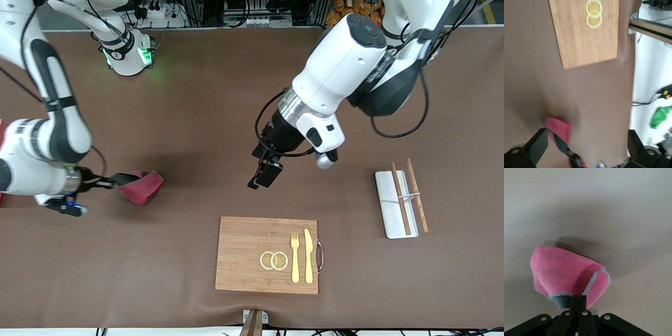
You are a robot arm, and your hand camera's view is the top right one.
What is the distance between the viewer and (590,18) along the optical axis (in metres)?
0.478

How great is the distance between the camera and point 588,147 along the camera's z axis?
911 mm

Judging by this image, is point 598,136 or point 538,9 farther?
point 598,136

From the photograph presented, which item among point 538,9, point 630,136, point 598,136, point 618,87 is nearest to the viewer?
point 630,136

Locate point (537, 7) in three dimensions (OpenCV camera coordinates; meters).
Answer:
(-0.154, -0.232, 0.423)

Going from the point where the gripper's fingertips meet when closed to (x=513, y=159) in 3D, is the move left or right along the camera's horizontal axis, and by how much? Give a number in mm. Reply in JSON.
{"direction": "left", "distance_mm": 52}

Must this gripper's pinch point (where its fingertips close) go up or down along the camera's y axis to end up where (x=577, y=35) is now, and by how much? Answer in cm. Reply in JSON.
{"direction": "up", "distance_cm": 24.1}

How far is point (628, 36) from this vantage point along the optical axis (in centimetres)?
57.3

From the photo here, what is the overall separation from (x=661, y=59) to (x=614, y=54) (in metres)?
0.310

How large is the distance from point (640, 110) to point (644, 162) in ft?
2.871

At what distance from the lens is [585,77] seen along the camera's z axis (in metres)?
0.610

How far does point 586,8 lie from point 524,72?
315 millimetres

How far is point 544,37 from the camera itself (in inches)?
18.63

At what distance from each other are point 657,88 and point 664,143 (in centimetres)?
86.2

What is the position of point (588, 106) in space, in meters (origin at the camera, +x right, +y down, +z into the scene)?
(0.005, 0.116, 0.708)

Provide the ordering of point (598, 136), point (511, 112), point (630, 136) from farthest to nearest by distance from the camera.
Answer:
point (598, 136)
point (511, 112)
point (630, 136)

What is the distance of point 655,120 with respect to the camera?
39.41 inches

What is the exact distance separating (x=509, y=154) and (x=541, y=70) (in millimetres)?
453

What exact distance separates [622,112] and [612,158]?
534mm

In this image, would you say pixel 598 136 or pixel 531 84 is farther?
pixel 598 136

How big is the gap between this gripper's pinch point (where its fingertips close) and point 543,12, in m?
0.419

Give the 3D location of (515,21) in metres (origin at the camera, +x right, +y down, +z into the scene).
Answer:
(-0.219, -0.190, 0.424)

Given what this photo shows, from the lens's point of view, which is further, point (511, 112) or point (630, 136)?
point (511, 112)

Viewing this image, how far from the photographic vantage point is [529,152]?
115 mm

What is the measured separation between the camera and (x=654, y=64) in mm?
717

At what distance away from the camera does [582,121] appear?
751mm

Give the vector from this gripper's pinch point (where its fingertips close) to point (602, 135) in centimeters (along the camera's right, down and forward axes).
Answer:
(9.7, 27.6, 72.5)
